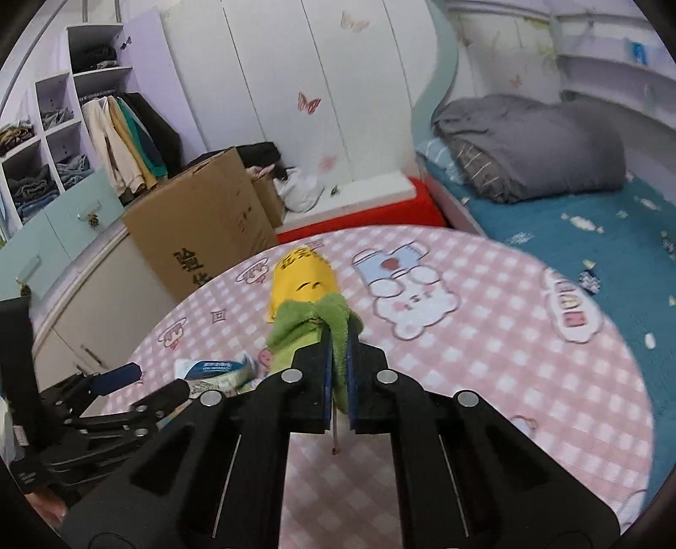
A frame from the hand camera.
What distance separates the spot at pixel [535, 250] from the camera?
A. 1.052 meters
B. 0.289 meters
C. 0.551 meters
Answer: C. 0.551 meters
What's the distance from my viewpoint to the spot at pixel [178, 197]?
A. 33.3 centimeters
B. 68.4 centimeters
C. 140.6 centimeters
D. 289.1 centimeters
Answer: B. 68.4 centimeters
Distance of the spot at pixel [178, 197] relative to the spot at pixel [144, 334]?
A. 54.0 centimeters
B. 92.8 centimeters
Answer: A. 54.0 centimeters
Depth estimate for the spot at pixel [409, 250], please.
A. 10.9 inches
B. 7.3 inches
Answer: A. 10.9 inches
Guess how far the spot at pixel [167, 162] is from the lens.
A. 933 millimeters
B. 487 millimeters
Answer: A. 933 millimeters
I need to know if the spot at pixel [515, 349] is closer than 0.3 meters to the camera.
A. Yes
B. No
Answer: A. Yes
